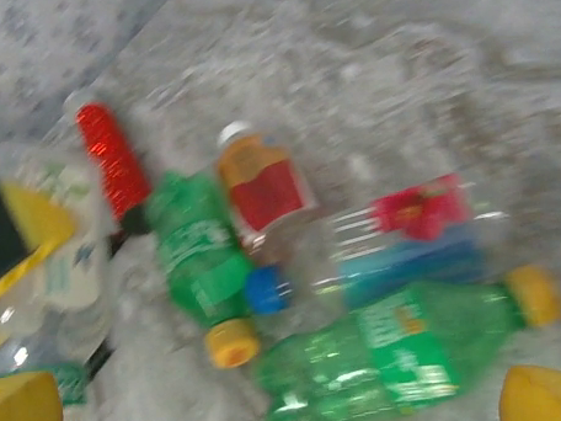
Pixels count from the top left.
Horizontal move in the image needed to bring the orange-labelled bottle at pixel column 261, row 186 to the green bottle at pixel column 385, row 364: right.
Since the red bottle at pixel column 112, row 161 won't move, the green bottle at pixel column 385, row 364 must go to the left in the image to meet it.
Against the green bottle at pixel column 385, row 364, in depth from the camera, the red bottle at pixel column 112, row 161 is farther.
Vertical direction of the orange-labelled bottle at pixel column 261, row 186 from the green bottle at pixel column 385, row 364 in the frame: up
